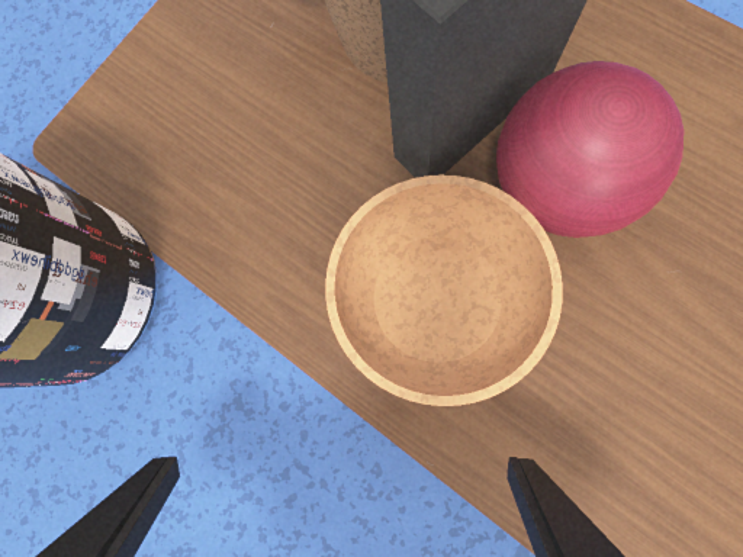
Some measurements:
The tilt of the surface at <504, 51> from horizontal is 90 degrees.
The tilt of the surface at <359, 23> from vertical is 6 degrees.
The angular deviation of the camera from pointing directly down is 12 degrees.
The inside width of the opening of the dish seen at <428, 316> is 7.0 centimetres.
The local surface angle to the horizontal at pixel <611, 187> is 48 degrees.
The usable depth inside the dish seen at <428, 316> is 2.8 centimetres.
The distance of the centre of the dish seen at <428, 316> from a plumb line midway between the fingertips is 5.8 centimetres.
